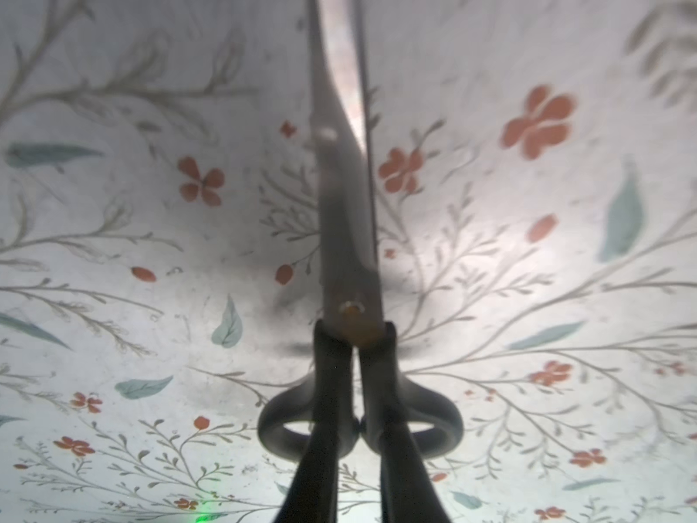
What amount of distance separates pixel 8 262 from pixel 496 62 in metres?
0.163

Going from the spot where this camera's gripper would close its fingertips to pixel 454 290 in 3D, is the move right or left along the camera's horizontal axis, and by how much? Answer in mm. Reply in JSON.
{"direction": "right", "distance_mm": 34}

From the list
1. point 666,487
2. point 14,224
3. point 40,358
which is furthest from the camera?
point 666,487

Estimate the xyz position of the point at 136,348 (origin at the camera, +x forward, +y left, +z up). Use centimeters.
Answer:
(12.3, 8.7, -3.4)

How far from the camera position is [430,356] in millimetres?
117

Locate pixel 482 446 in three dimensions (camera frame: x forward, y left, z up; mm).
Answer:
(148, -69, -89)

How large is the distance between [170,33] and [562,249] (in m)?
0.120

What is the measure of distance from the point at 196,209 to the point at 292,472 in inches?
6.03

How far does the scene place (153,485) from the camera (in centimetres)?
18.7

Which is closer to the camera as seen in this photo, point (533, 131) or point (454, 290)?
point (533, 131)

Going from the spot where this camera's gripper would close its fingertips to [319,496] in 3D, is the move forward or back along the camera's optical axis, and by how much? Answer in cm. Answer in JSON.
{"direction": "back", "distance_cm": 3.3}

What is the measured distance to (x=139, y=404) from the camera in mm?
144

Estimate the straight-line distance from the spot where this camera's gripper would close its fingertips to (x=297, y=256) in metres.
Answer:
0.055

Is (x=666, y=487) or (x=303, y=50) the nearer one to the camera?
(x=303, y=50)

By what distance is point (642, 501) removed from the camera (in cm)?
17.0

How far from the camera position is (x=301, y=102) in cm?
7.4

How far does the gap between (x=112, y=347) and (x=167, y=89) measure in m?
0.103

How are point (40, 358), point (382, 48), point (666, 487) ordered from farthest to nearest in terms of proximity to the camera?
point (666, 487) → point (40, 358) → point (382, 48)

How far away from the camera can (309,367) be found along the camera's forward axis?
0.124 metres

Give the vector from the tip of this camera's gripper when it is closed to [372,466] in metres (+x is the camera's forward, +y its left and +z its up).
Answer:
(0.068, -0.011, -0.057)

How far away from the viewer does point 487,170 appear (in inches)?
3.13

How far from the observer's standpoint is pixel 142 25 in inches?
2.68

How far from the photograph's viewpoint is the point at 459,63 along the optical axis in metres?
0.068

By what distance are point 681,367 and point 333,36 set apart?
169 millimetres

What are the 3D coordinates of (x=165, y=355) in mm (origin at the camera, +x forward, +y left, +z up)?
(125, 76, -37)

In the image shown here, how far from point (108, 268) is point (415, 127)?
0.110m

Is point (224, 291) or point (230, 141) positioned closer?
point (230, 141)
